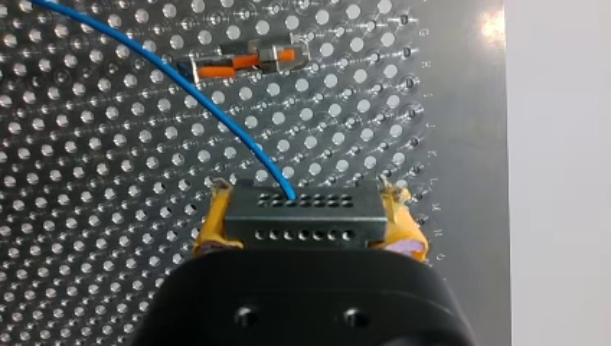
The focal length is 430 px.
<question>Find the distance between the surface at (440, 185) and the camera. Give it in metres.</question>
<answer>0.330</answer>
<question>Give me the range from the camera to the surface at (469, 267). Give it in metres.</question>
<answer>0.352</answer>
<question>Checking: how far is the surface at (415, 127) from my camera right now (metres)?</question>
<answer>0.319</answer>
<question>Estimate the camera's range to the surface at (51, 201). Give it in metres.</question>
<answer>0.344</answer>
